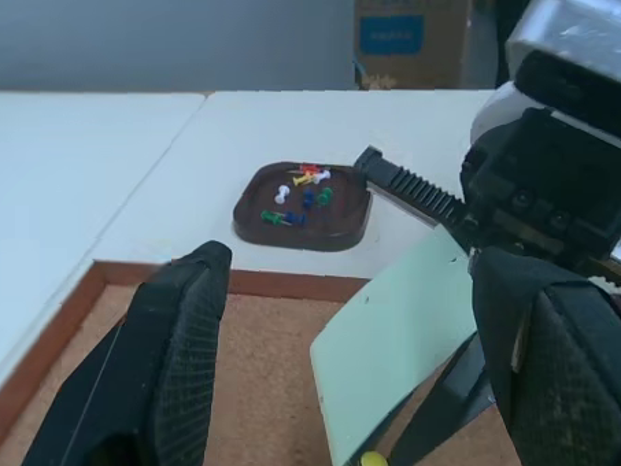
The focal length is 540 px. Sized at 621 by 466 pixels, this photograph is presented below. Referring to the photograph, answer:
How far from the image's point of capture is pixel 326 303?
0.29 metres

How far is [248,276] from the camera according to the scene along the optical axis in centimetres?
31.0

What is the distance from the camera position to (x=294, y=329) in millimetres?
279

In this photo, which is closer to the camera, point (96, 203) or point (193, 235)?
point (193, 235)

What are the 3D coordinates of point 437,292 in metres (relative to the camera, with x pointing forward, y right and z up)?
(0.141, 0.033, -0.016)

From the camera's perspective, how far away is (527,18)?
105 mm

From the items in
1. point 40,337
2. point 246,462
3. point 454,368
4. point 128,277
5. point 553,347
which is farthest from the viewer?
point 128,277

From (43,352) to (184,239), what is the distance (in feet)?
0.40

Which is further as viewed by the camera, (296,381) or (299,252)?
(299,252)

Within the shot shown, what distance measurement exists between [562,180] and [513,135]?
0.02 metres

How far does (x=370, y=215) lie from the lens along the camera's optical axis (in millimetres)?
378

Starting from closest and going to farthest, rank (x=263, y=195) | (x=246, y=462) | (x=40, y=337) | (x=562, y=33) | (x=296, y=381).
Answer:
(x=562, y=33) < (x=246, y=462) < (x=296, y=381) < (x=40, y=337) < (x=263, y=195)

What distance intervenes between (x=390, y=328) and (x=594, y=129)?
0.237ft

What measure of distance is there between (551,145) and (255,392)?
0.17 m

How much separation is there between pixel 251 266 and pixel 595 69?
0.861 feet

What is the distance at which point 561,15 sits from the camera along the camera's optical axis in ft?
0.33

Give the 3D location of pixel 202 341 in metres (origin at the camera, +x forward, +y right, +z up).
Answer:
(0.082, -0.017, -0.017)

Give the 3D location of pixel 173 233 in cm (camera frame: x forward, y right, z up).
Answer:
(37.2, -9.5, -0.1)

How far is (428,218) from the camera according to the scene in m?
0.16

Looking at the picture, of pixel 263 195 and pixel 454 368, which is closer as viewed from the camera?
pixel 454 368

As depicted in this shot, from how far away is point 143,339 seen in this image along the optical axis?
69mm

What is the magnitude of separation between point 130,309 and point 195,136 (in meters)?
0.44

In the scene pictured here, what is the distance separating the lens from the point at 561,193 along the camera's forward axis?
129mm
